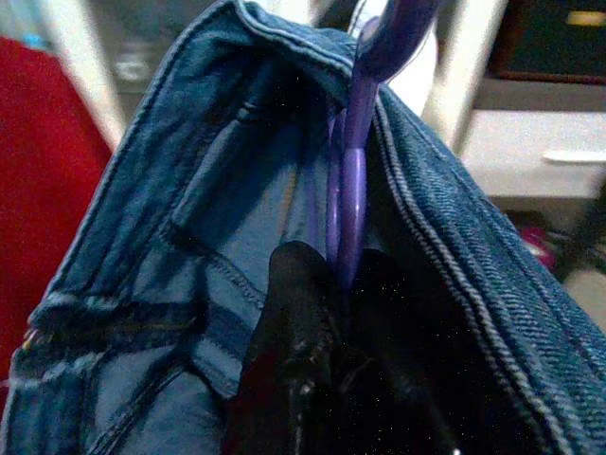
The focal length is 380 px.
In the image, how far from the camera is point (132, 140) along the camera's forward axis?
10.6cm

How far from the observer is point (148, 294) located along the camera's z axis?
134mm

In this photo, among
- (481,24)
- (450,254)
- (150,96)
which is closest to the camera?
(450,254)

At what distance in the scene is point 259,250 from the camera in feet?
0.438

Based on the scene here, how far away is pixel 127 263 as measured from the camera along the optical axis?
124mm

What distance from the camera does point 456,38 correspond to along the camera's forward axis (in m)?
0.583

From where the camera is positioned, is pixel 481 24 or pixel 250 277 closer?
pixel 250 277

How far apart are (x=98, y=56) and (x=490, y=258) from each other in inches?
29.21

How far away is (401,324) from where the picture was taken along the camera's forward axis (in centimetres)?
6.6

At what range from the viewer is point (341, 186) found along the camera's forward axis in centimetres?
7.7

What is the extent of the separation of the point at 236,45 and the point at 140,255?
7.3 centimetres

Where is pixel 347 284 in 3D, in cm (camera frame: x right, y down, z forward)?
(0.9, 1.3, 7.8)

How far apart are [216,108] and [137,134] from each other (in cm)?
2.3

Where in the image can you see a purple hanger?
(359, 123)

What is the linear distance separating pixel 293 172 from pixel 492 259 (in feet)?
0.240

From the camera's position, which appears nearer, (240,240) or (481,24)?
(240,240)

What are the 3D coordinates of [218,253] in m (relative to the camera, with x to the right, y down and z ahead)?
(-0.030, 0.011, 0.137)

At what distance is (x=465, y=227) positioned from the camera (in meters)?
0.070
